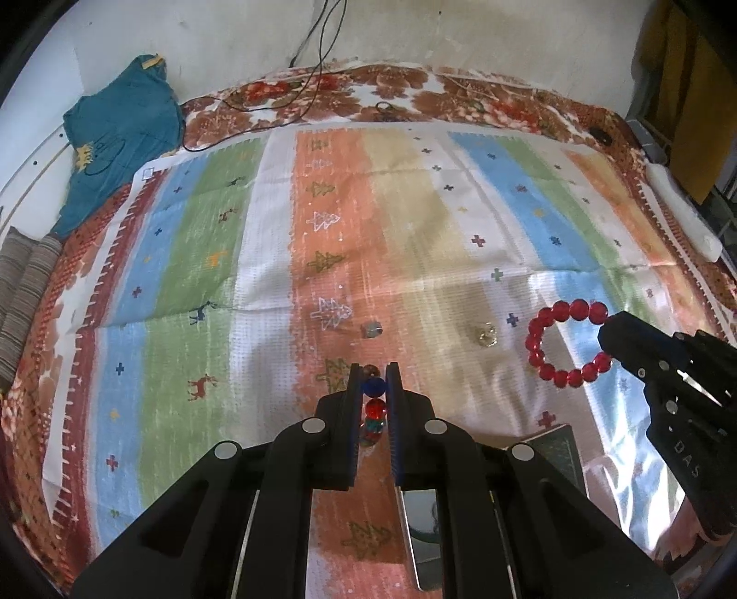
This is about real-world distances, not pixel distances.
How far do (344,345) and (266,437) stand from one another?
11.1cm

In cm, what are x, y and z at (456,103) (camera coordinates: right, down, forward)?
(21.3, -51.2, 57.1)

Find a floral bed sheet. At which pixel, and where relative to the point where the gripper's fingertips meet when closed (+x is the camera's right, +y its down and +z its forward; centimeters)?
[369,92], offset (-1.1, -56.3, 43.6)

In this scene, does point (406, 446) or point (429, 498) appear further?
point (429, 498)

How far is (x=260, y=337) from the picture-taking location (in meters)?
0.257

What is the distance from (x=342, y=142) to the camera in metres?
0.448

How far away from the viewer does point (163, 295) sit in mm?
276

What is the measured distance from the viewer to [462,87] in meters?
0.589

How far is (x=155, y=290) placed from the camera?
280 millimetres

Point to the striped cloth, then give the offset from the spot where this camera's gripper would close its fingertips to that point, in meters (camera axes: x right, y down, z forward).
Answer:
(415, 221), offset (0.053, -0.138, 0.215)

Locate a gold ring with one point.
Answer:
(486, 335)

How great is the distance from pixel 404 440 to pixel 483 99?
0.838m

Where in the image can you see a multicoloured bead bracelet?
(373, 397)

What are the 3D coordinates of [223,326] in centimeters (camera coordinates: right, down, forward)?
(-15.2, 2.3, 25.8)

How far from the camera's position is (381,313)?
27.9 centimetres

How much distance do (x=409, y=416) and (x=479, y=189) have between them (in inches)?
15.83

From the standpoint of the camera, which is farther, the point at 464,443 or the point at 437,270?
the point at 437,270

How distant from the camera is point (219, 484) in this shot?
4.9 centimetres

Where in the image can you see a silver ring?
(372, 328)

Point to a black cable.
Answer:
(320, 64)

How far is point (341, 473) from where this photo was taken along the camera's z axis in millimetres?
63

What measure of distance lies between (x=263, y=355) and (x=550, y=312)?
0.778 feet

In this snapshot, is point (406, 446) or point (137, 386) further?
point (137, 386)
